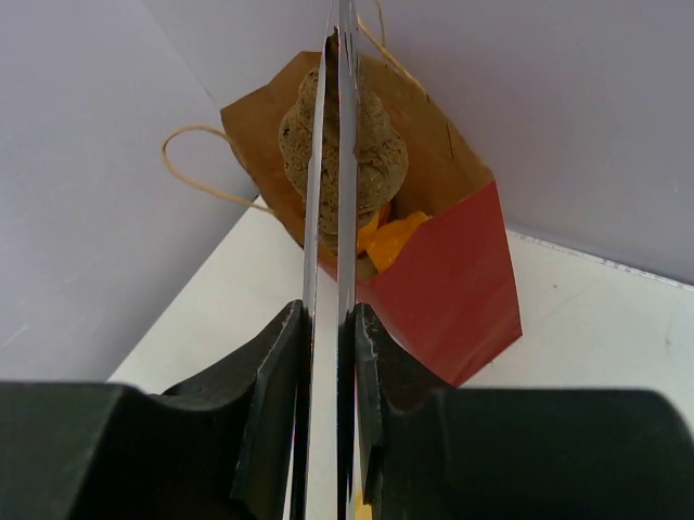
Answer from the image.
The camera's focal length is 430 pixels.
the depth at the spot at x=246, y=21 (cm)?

52.1 centimetres.

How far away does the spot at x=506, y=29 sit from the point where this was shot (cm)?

34.8 centimetres.

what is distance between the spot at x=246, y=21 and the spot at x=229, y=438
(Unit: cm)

57.5 centimetres.

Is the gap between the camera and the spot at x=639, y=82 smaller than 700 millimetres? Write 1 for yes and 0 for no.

1

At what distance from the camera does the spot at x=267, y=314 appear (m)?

0.639 metres.

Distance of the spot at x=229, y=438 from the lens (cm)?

6.2 centimetres.

